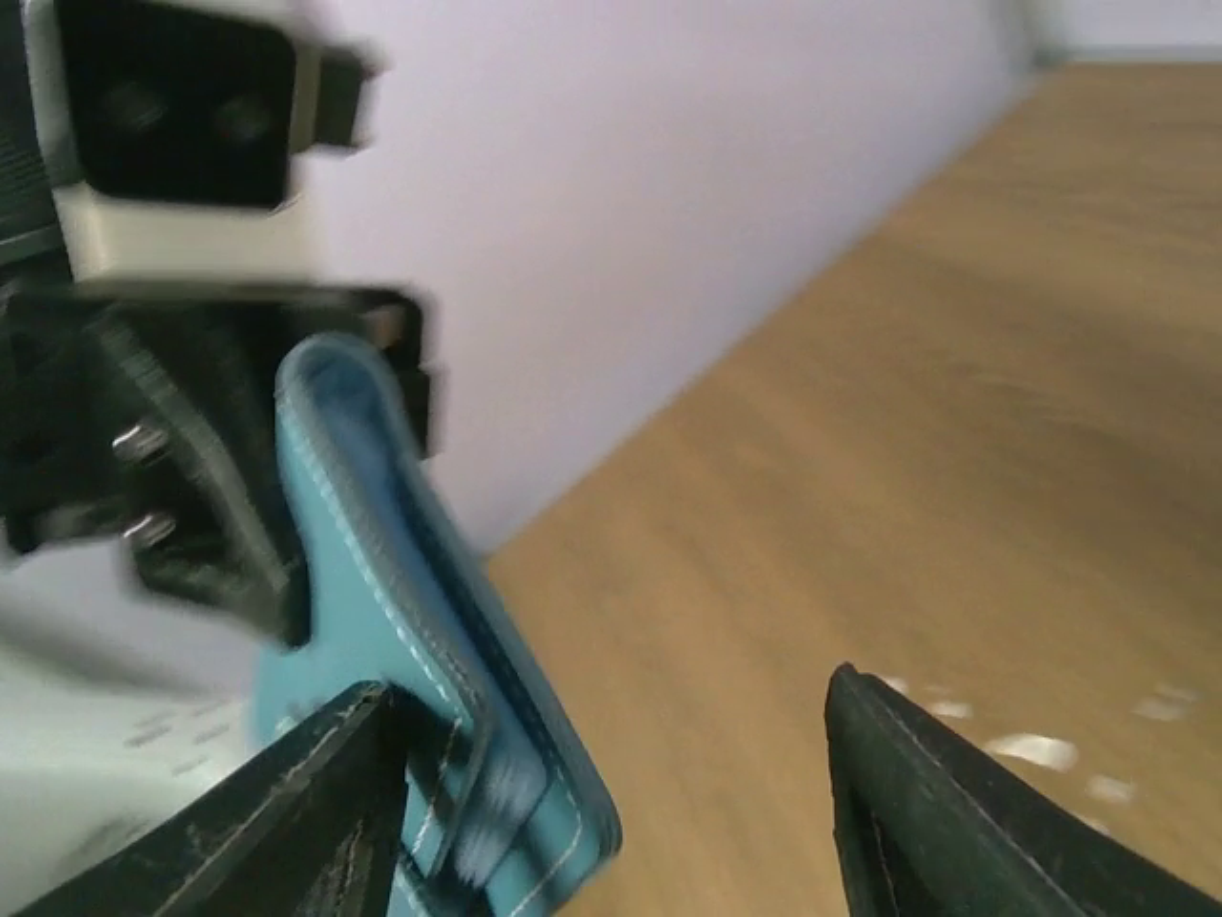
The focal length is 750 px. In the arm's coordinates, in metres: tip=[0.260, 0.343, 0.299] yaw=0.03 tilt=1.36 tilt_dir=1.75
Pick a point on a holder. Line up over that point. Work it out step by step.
Holder: at (411, 631)
Going straight down, the gripper lands: below the image
Gap right in the image ≈ -0.014 m
Gap up in the image ≈ 0.005 m
Image right, in the arm's axes = (cos(yaw), sin(yaw)) = (cos(0.03), sin(0.03)) = (1.000, 0.030)
Image up, in the arm's axes = (-sin(yaw), cos(yaw)) = (-0.030, 1.000)
Move = gap right × image right + gap up × image up = -0.014 × (1.000, 0.030) + 0.005 × (-0.030, 1.000) = (-0.014, 0.005) m
Goal = tip + move = (0.260, 0.343) + (-0.014, 0.005) = (0.246, 0.348) m
Distance to move = √((-0.014)² + 0.005²) = 0.015 m
Lined up before the move (within 0.02 m)? 0.015 < 0.02, so yes
